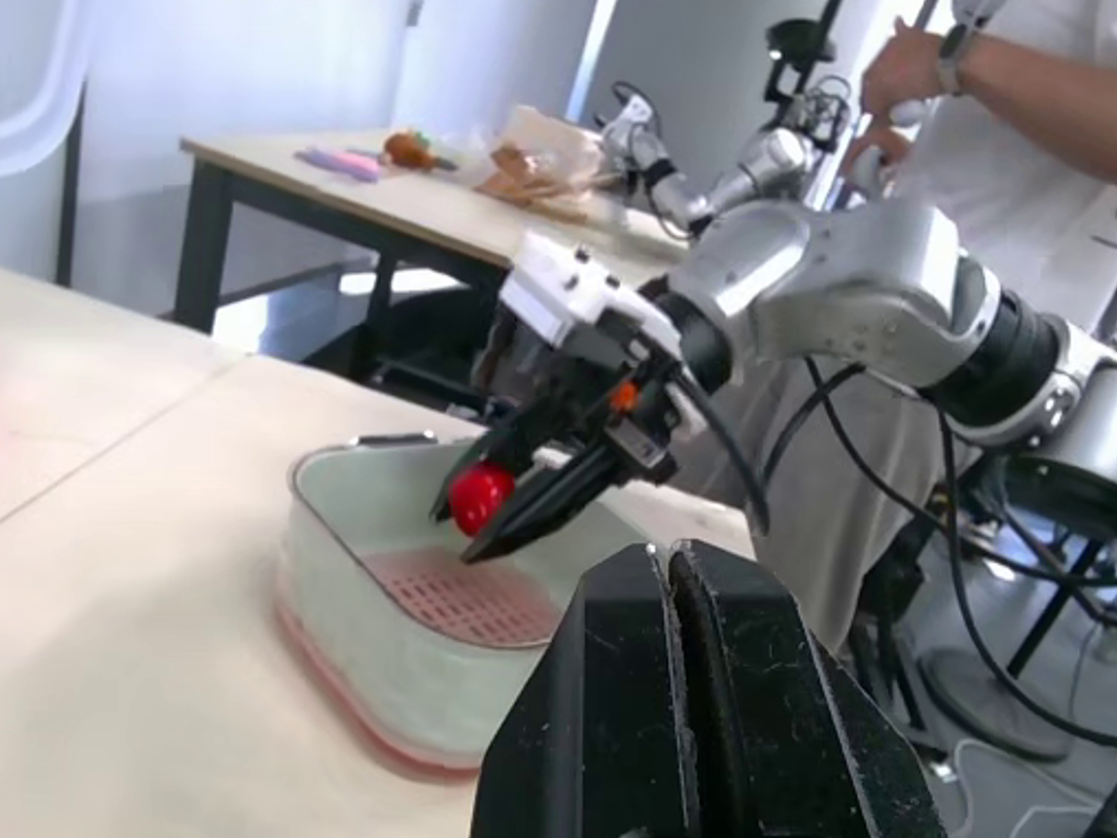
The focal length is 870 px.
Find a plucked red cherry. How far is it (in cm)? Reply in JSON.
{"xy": [480, 491], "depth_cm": 36.3}
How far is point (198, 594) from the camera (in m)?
0.377
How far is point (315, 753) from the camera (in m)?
0.320
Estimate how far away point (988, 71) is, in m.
0.846
